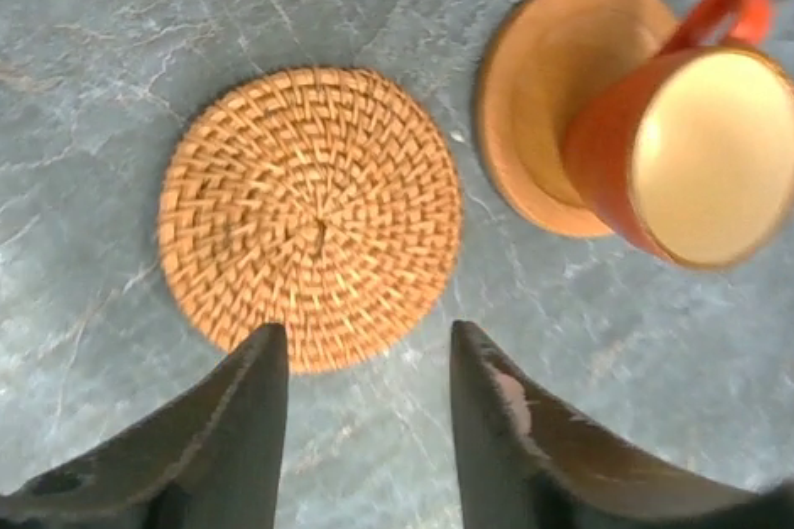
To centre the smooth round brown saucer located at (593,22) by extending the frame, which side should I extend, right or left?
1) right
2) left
1
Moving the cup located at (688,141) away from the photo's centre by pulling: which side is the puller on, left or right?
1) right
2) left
1
